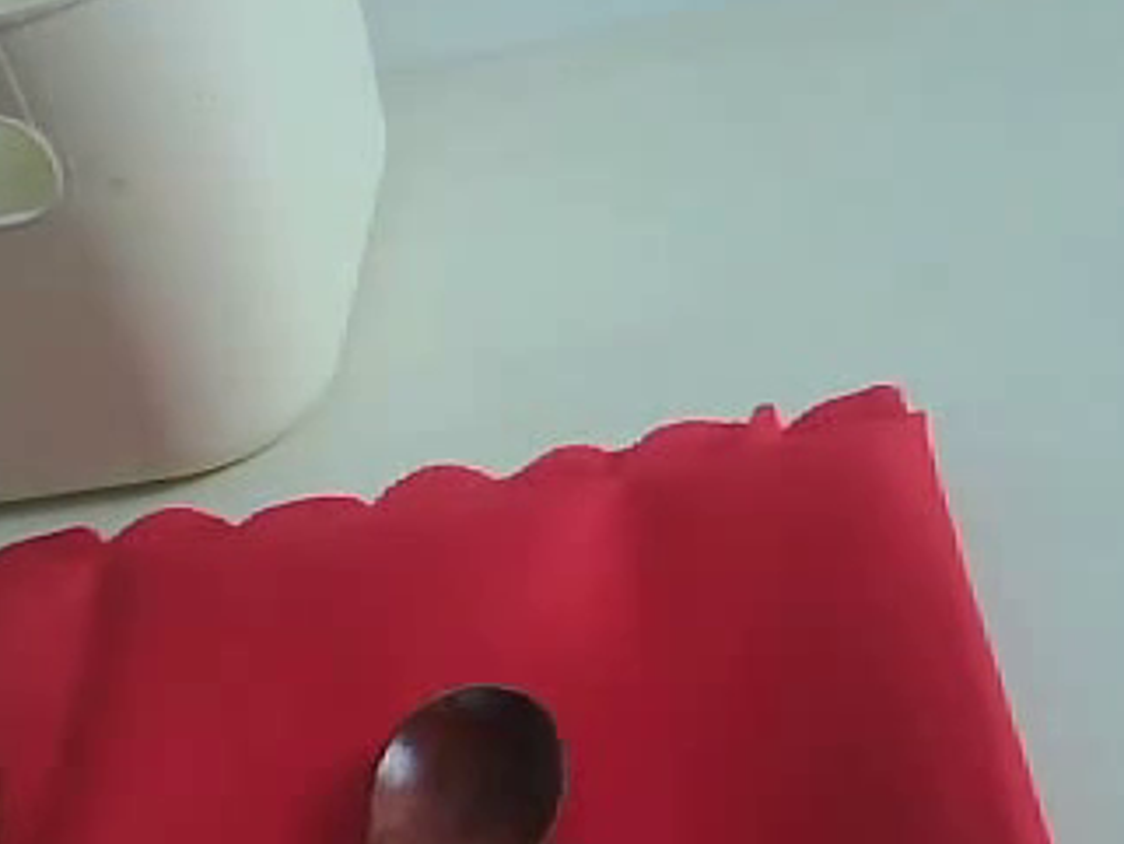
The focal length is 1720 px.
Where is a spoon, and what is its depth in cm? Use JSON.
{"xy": [467, 782], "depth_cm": 35.6}
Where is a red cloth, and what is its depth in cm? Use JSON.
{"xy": [737, 607], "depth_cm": 38.3}
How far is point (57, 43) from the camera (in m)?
0.401
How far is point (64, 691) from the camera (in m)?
0.418
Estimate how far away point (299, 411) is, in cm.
49.4
